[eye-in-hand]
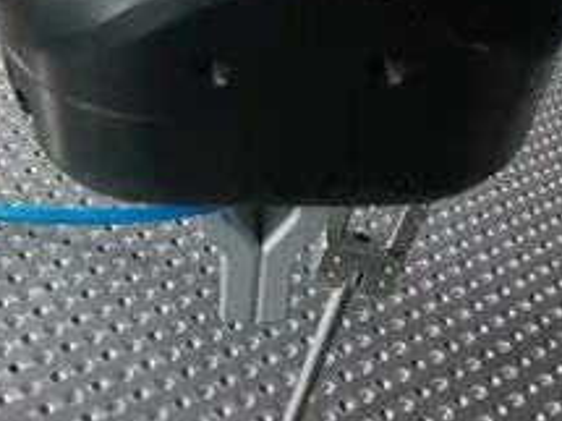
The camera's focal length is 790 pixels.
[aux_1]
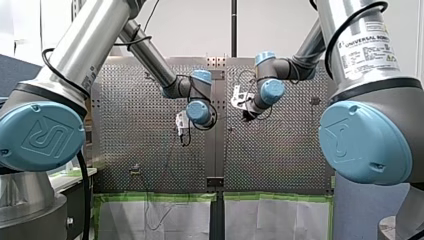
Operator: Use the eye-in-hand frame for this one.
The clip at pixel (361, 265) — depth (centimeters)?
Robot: roughly 29.5 cm
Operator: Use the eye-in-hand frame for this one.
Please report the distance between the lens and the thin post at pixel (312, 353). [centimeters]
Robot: roughly 32.8 cm
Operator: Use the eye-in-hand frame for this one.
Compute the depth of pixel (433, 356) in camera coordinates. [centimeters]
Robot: roughly 44.3 cm
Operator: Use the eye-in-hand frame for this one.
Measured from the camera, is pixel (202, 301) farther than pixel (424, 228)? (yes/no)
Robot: no
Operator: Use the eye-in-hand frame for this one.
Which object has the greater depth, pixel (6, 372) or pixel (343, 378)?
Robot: pixel (343, 378)
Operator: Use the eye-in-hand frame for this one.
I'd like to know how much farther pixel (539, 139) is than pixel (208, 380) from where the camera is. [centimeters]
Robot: roughly 30.6 cm
